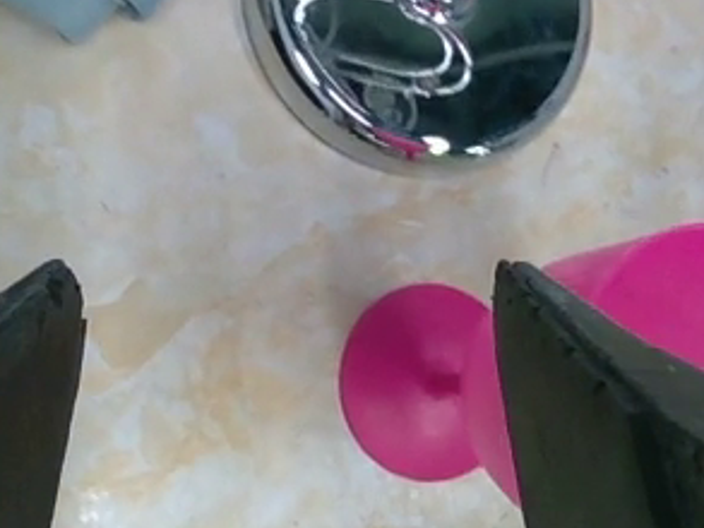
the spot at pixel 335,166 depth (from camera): 36.6 centimeters
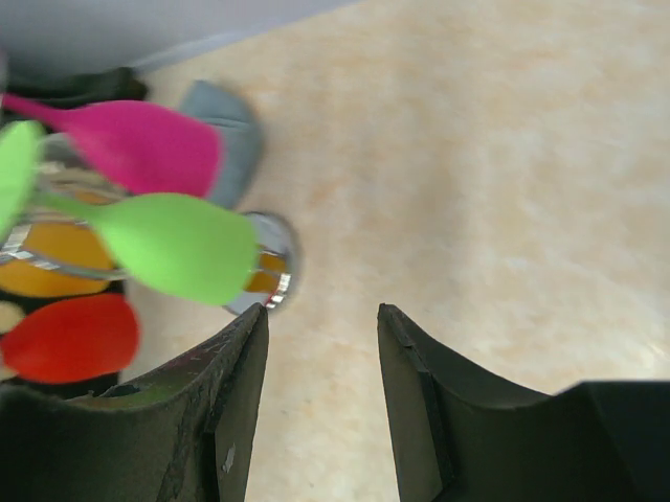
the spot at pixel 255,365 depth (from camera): 12.3 centimeters
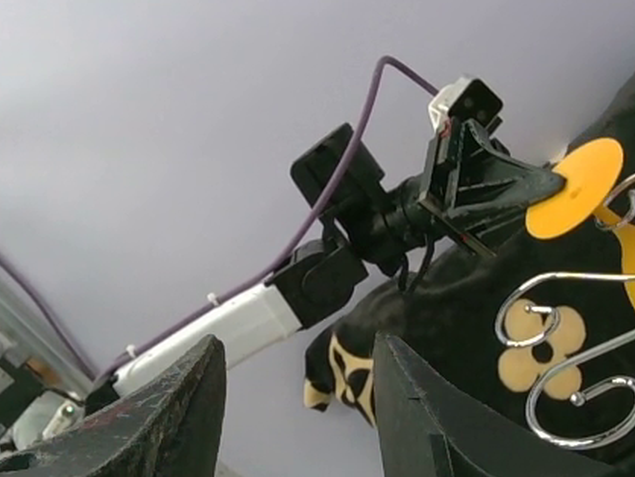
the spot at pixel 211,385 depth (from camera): 12.2 centimeters
